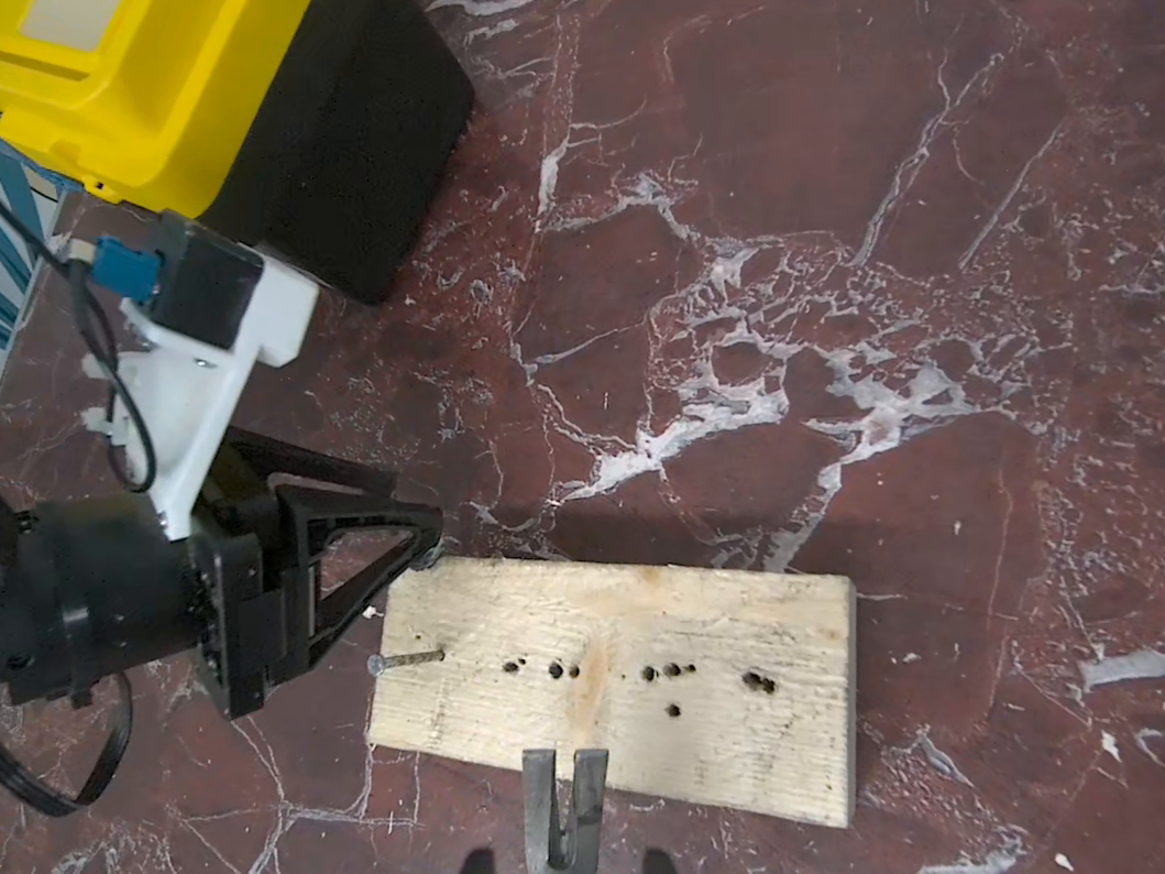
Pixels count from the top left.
The depth of the pale wooden board at pixel column 753, row 751 is 0.265 m.
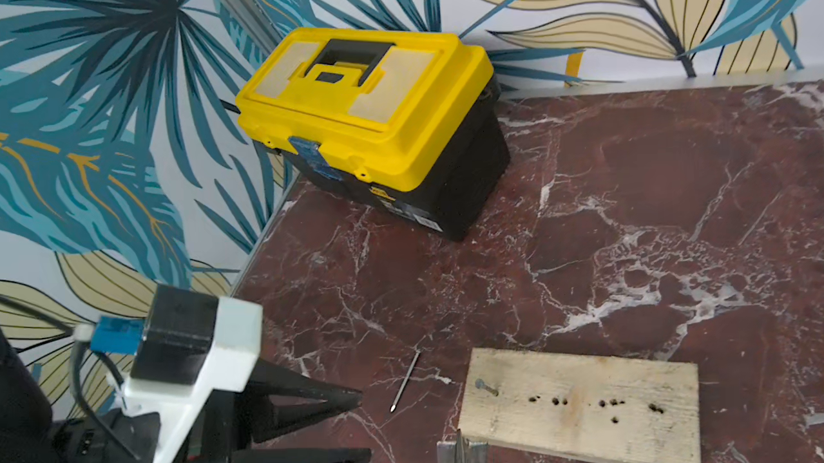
The depth of the pale wooden board at pixel column 650, row 440 is 0.341 m.
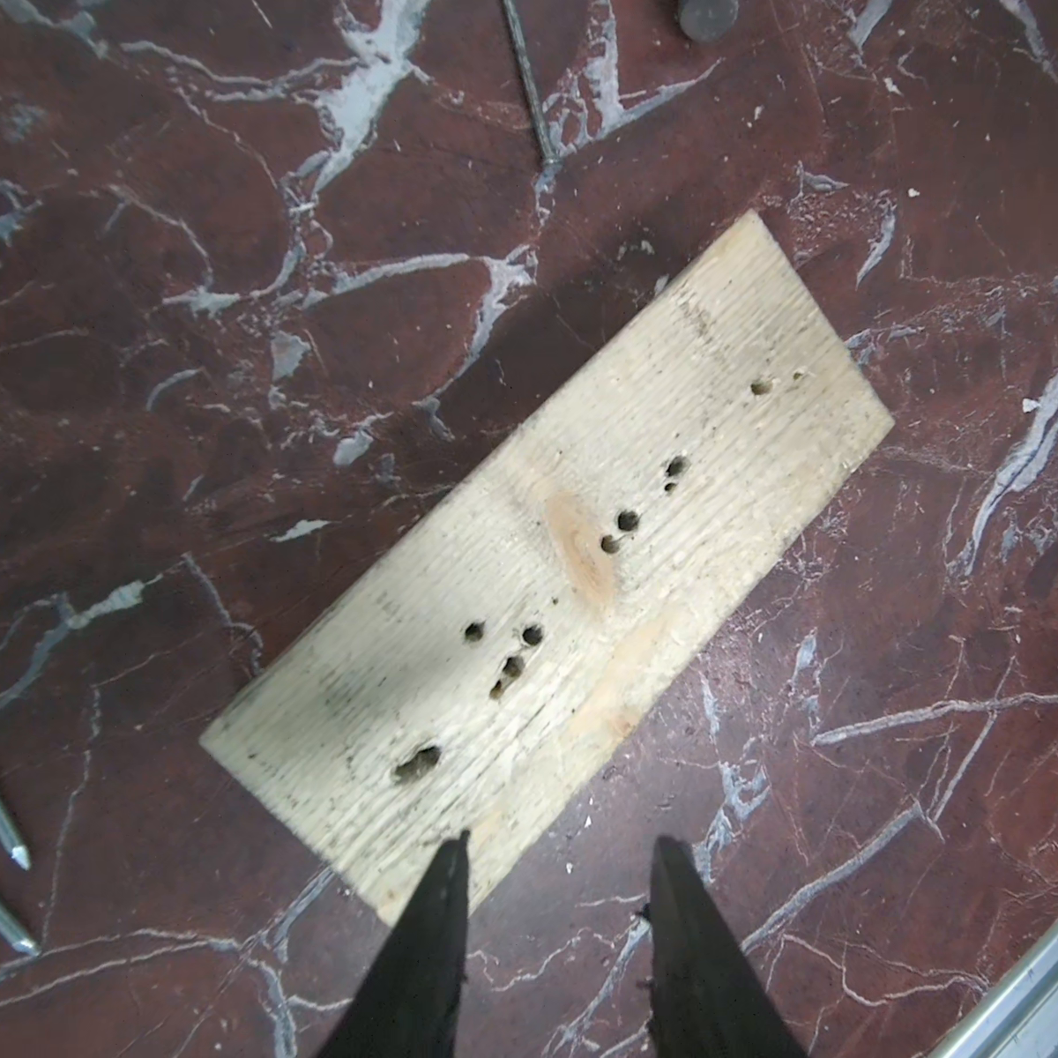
The depth of the pale wooden board at pixel column 378, row 689 is 0.149 m.
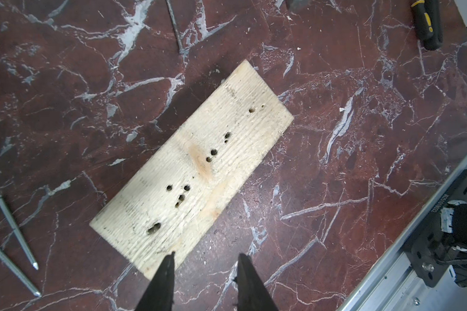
The depth of the pale wooden board at pixel column 141, row 206 is 0.173 m.
